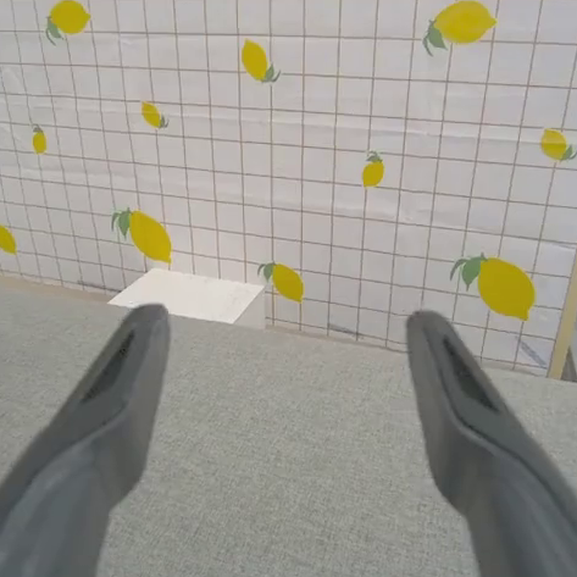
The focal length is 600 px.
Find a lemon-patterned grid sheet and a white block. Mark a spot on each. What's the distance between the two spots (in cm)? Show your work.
Lemon-patterned grid sheet: at (317, 133), depth ≈ 87.1 cm
White block: at (203, 298), depth ≈ 97.8 cm
Offset across the image ≈ 30.0 cm
Depth offset = 97.8 - 87.1 = 10.7 cm
Total distance = sqrt(offset across the image^2 + depth offset^2) = sqrt(30.0^2 + 10.7^2) = 31.9 cm
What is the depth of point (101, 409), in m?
0.08
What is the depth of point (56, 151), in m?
1.05
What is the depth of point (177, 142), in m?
0.96
